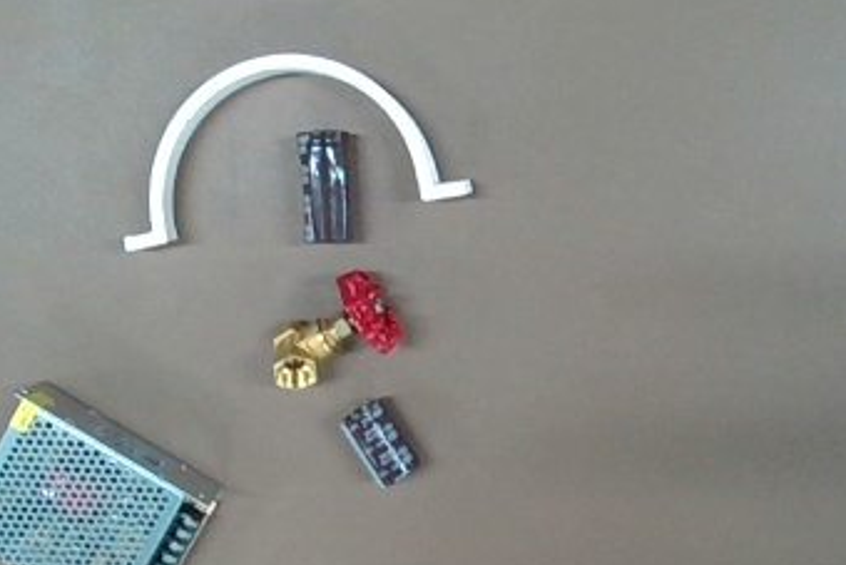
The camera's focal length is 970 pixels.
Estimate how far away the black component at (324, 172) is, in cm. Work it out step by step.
Actual size ≈ 6.1 cm
Edges: (323, 130), (326, 242)
Apparent size = √((326 - 323)² + (242 - 130)²) = 112 px
Distance = focal length · actual size / apparent size = 970 · 6.1 / 112 = 52.8 cm
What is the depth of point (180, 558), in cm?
59.0
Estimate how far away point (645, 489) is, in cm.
59.4
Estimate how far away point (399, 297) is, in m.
0.574
